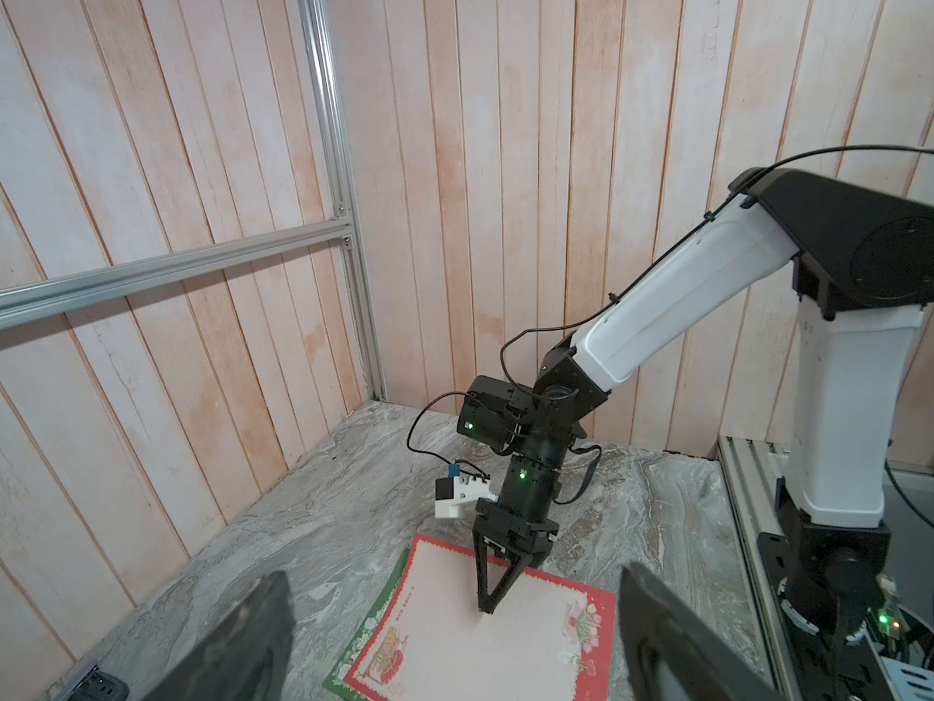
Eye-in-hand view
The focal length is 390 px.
How much farther forward along the tool axis is the red-bordered sheet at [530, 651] than the fingertips in meters? Number only.
0.177
How far left or right should I steer the arm to line up with the red-bordered sheet in meters? Number only. Use signs: + is right.
0.079
up or down in the picture so the gripper points at the red-bordered sheet
down
